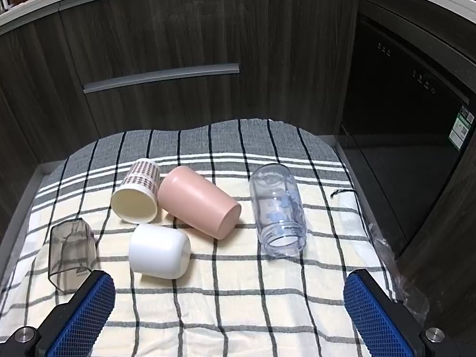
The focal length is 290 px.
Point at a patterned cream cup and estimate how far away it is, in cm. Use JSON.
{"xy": [137, 191], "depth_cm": 40.6}
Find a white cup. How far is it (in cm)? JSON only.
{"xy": [160, 250], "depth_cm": 34.3}
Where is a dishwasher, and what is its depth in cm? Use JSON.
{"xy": [405, 111], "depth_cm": 64.1}
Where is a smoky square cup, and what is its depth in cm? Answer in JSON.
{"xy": [71, 250], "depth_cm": 38.4}
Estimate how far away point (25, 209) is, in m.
1.103
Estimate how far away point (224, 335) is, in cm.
32.2
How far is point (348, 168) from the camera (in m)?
1.100
